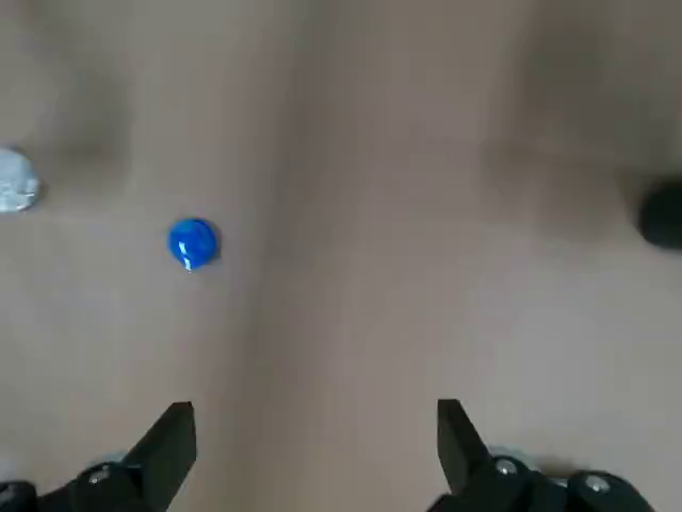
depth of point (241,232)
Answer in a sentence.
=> The depth is 55.7 cm.
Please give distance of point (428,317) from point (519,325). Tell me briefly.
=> Somewhere around 12.1 cm.
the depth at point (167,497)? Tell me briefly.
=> 11.6 cm from the camera.
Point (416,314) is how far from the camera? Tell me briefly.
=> Around 55.5 cm.
